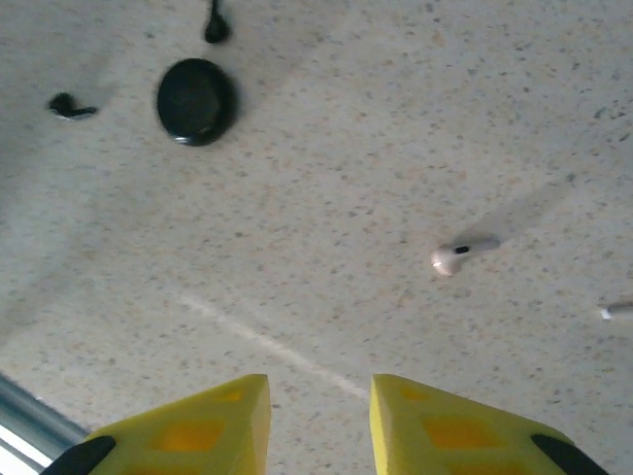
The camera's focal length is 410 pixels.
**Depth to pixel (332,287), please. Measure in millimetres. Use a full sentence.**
The estimated depth of pixel (332,287) from the camera is 235 millimetres.

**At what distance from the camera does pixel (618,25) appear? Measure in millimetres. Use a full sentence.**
Pixel (618,25) has a depth from the camera of 188 millimetres.

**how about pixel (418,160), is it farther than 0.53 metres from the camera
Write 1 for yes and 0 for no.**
0

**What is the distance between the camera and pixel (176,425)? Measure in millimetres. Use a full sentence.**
Looking through the camera, pixel (176,425) is about 70 millimetres away.

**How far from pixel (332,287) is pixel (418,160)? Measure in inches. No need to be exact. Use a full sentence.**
A string stretched from pixel (418,160) to pixel (332,287) would measure 3 inches.

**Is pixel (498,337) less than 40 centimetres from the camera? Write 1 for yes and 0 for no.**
1

